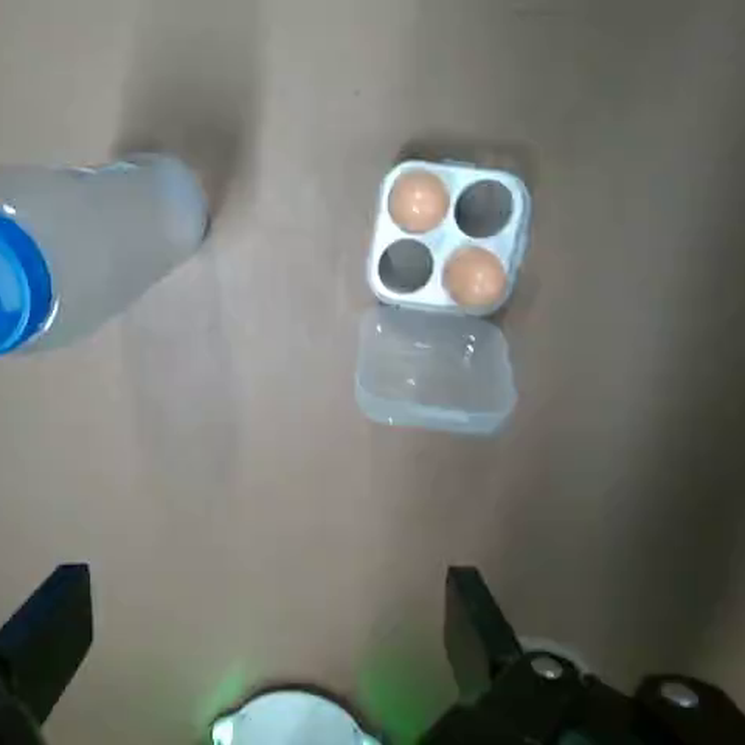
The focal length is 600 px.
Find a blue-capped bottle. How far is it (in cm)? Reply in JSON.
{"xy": [30, 255], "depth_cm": 24.5}
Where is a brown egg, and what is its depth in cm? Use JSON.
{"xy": [419, 197], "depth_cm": 40.7}
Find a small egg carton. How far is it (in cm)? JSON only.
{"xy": [489, 210], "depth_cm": 42.3}
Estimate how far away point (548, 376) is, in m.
0.492
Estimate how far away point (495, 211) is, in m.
0.423
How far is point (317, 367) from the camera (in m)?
0.507
